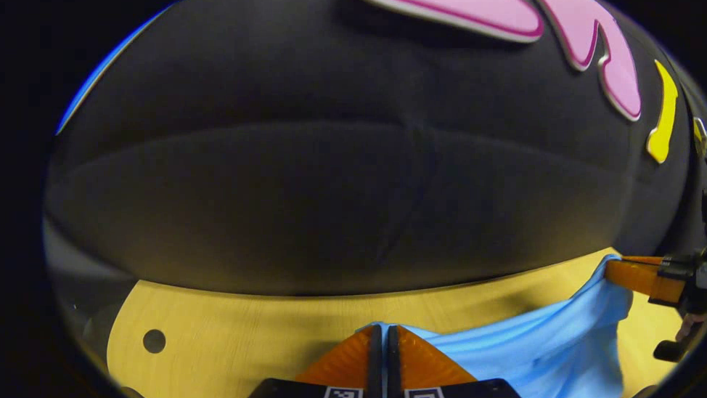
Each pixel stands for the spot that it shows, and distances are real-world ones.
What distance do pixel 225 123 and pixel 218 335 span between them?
10.29 inches

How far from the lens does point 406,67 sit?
106mm

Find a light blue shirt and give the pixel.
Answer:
(541, 351)

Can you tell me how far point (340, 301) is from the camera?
0.883ft

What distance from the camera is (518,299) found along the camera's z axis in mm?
244

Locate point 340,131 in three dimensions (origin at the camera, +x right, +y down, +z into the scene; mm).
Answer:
(-8, -44, 131)

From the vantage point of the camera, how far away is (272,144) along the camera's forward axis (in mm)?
133

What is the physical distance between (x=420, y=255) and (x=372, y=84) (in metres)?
0.177

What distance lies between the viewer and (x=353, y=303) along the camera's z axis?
26.7cm

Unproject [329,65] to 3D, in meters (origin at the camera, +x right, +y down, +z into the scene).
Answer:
(-0.016, -0.080, 0.104)

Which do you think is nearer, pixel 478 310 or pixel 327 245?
pixel 327 245

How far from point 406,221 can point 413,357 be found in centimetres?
11.8

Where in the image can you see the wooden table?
[229, 318]

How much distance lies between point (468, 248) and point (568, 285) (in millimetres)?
261

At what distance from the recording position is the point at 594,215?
19.7cm

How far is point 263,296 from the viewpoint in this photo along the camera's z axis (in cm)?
27.5

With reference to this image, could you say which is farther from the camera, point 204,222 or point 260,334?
point 260,334

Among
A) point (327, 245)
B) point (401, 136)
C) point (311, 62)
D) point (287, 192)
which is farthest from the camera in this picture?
point (327, 245)

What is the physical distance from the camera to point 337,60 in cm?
10.2
